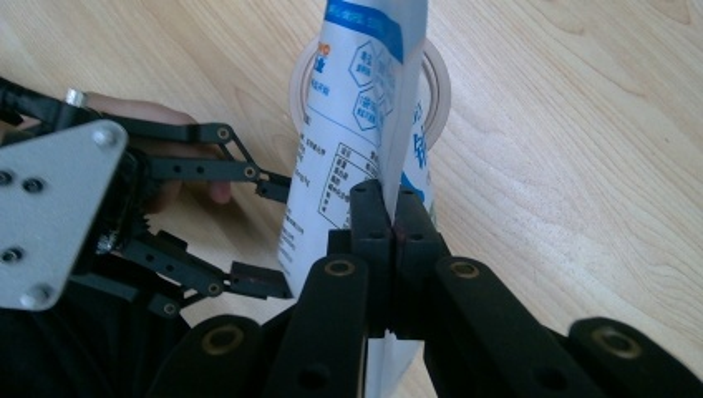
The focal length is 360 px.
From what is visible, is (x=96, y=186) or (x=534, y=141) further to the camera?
(x=534, y=141)

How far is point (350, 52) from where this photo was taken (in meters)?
0.122

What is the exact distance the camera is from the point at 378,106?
125 millimetres

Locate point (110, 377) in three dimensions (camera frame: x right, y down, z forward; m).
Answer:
(-0.191, 0.142, 0.283)

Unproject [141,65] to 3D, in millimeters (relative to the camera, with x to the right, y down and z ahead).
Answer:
(-160, -102, 273)

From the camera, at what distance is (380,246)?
3.17 inches

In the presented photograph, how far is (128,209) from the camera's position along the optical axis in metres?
0.161

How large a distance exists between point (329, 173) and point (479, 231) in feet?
0.528

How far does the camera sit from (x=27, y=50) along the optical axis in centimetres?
27.7

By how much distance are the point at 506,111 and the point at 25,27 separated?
0.372 meters

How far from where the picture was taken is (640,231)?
0.258m

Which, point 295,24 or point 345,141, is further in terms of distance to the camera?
point 295,24

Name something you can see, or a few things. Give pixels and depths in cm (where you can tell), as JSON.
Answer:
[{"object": "pouch", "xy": [365, 82], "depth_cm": 12.4}, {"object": "clear jar", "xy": [440, 82]}]

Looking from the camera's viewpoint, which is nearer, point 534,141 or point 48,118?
point 48,118

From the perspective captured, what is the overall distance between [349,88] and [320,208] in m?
0.049

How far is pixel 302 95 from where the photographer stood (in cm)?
17.5

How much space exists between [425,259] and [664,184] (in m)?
0.278

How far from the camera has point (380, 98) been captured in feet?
0.402
